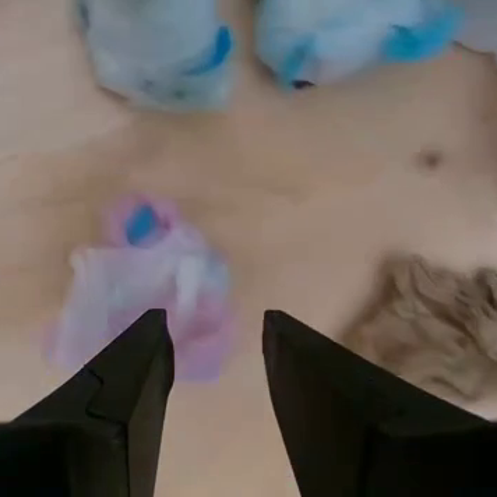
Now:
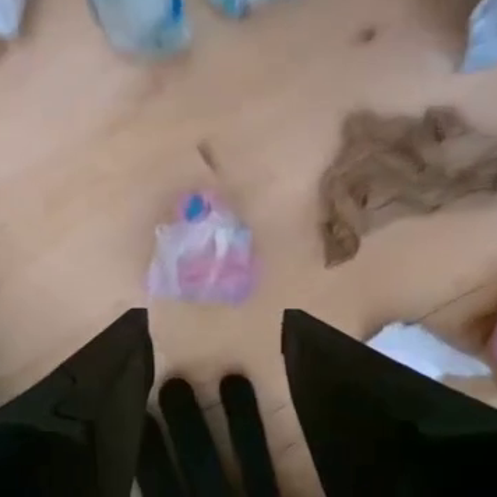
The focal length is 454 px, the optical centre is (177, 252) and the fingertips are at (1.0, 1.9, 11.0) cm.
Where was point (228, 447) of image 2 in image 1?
out of view
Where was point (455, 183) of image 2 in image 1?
out of view
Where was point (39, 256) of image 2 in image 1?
out of view
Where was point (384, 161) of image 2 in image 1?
[428, 325]
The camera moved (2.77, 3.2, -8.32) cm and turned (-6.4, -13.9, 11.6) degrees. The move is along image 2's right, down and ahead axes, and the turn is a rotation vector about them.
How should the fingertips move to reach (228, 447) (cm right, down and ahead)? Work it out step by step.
Same point in image 1: out of view, so can't triangulate
Estimated depth ≈ 25.2 cm
Right of the camera = (x − centre x) × depth ÷ focal length = (228 − 177) × 25.2 ÷ 454 = 2.8 cm
Down from the camera = (y − centre y) × depth ÷ focal length = (447 − 252) × 25.2 ÷ 454 = 10.8 cm
From the fingertips = (right, down, depth) − fingertips = (2.8, 10.8, 25.2) − (1.0, 1.9, 11.0) = (1.8, 8.9, 14.2) cm
If I closed now, would that point be between the fingertips? no
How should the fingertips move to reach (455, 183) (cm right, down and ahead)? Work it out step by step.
Same point in image 1: out of view, so can't triangulate
Estimated depth ≈ 22.1 cm
Right of the camera ≈ 13.7 cm
Down from the camera ≈ -3.4 cm
From the fingertips = (right, down, depth) − fingertips = (13.7, -3.4, 22.1) − (1.0, 1.9, 11.0) = (12.7, -5.3, 11.1) cm
If I closed now, would that point be between the fingertips? no
